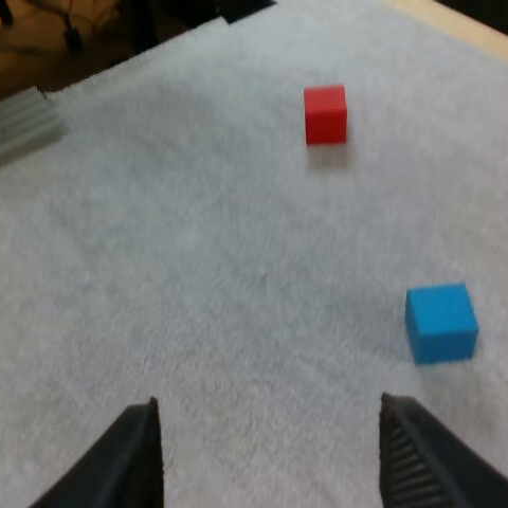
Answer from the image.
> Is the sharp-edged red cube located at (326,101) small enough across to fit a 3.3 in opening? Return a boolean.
true
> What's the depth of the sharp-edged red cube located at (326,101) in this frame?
It's 24.3 in away.
